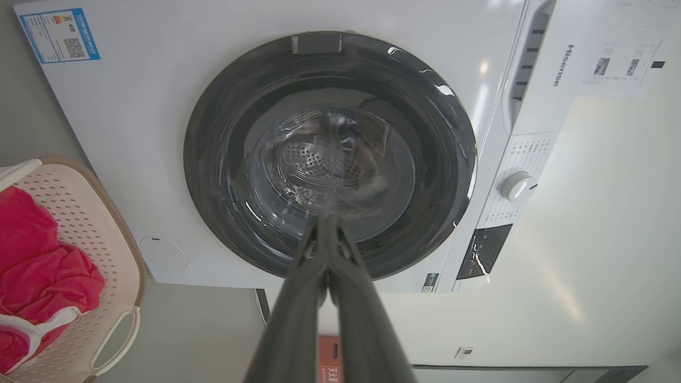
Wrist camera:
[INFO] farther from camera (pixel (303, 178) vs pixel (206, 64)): Pixel (303, 178)
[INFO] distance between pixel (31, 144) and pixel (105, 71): 16.9 cm
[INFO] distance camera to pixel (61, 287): 37.5 cm
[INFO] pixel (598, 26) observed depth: 38.6 cm
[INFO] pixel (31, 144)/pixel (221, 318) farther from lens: Pixel (221, 318)
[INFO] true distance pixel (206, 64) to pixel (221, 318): 95.5 cm
